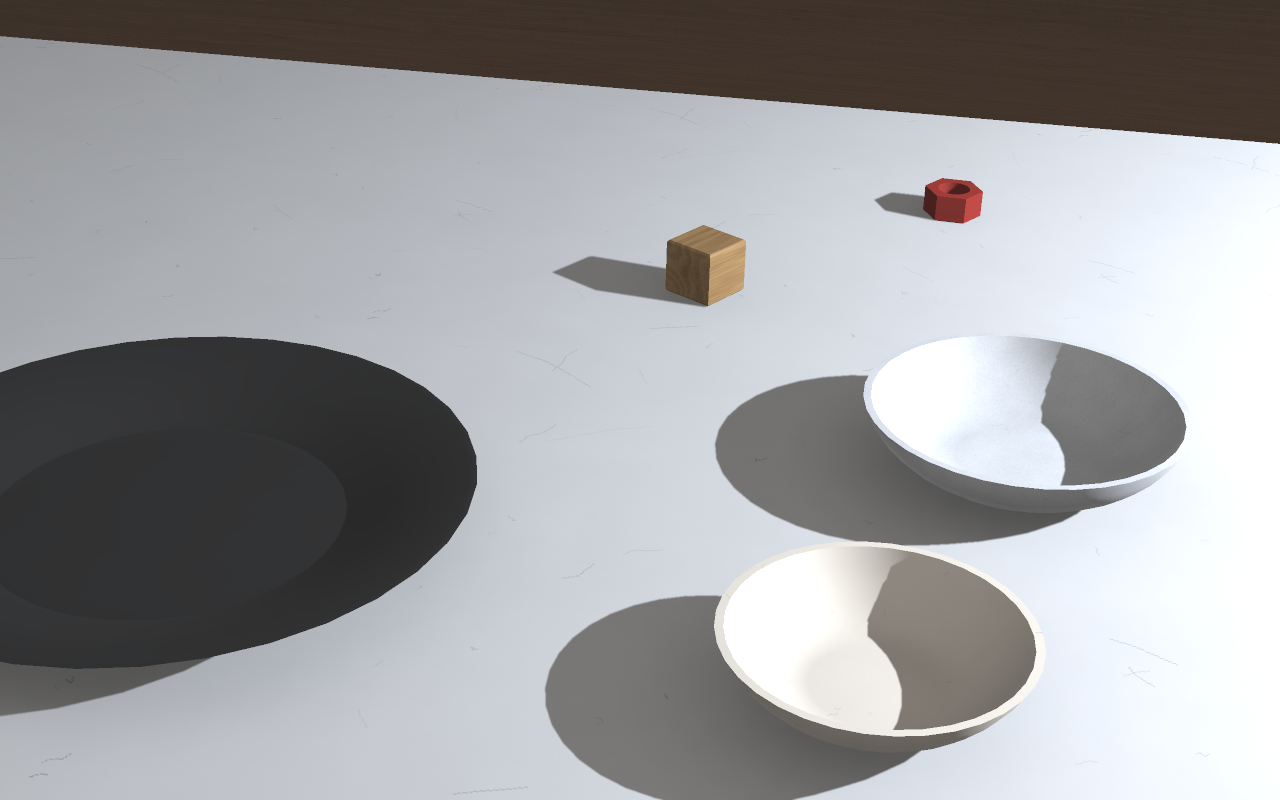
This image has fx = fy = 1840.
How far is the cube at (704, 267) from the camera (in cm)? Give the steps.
True size ≈ 3.8 cm
Edges: (703, 304), (707, 226)
Size in the image = √((707 − 703)² + (304 − 226)²) = 78 px
Depth = focal length × true size ÷ size in the image = 1840 × 3.8 ÷ 78 = 89.6 cm
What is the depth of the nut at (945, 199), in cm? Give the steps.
True size ≈ 2.9 cm
Edges: (924, 197), (981, 203)
Size in the image = √((981 − 924)² + (203 − 197)²) = 57 px
Depth = focal length × true size ÷ size in the image = 1840 × 2.9 ÷ 57 = 93.6 cm
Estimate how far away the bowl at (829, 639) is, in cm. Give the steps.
True size ≈ 10.2 cm
Edges: (715, 620), (1040, 674)
Size in the image = √((1040 − 715)² + (674 − 620)²) = 329 px
Depth = focal length × true size ÷ size in the image = 1840 × 10.2 ÷ 329 = 57.0 cm
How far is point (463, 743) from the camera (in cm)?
57.4
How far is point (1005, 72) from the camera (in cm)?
397.1
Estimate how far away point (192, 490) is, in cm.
69.4
